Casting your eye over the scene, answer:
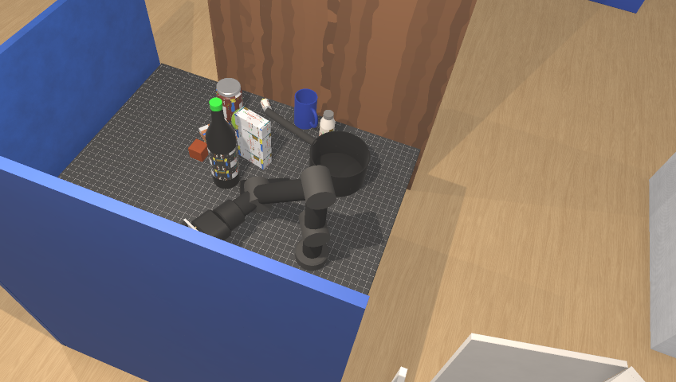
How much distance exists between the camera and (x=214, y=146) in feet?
4.214

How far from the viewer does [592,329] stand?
198.1 centimetres

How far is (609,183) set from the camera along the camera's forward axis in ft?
7.981

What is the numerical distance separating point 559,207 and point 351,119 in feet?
3.441

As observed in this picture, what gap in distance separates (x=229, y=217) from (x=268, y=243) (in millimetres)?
156

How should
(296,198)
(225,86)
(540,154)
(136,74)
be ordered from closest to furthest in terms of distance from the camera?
(296,198), (225,86), (136,74), (540,154)

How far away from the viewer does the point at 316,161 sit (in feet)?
4.965

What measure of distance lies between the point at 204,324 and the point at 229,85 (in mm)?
774

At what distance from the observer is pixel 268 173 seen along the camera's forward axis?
4.843ft

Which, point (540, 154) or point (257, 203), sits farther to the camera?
point (540, 154)

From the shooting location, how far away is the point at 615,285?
6.913 ft

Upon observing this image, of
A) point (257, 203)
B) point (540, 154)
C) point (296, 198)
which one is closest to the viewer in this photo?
point (296, 198)

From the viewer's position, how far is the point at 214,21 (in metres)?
1.949

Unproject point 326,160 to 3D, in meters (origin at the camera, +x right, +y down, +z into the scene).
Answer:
(-0.035, -0.092, 1.520)

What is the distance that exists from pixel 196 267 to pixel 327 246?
0.565m

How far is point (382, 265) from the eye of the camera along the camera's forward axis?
206.4 centimetres

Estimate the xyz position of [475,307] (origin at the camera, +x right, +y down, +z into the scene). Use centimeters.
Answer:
(53.8, 45.7, 199.2)

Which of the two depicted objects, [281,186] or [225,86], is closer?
[281,186]

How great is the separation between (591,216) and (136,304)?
6.578 feet

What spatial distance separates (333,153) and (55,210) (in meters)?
0.861

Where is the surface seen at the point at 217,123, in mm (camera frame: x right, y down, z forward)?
(-296, -165, 1249)

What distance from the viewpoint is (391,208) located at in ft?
4.738
